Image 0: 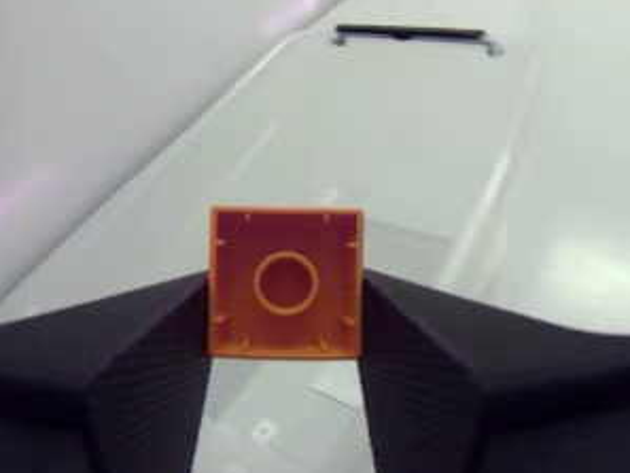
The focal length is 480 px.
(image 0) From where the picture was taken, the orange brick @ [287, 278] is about 10.0 cm away.
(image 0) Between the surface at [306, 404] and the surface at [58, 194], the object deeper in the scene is the surface at [58, 194].
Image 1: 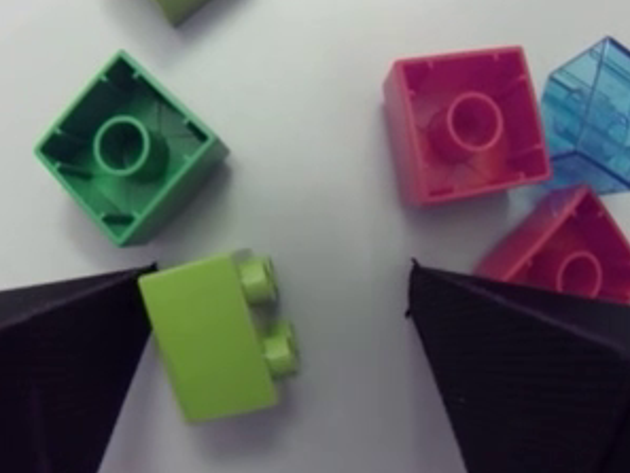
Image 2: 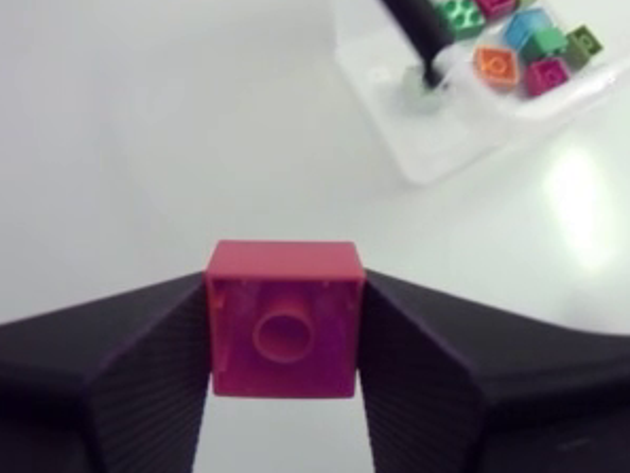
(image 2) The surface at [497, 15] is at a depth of 36.7 cm.
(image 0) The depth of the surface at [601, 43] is 48.4 cm.
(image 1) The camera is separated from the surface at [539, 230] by 10.2 cm.
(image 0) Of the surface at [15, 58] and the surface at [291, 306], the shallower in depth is the surface at [291, 306].
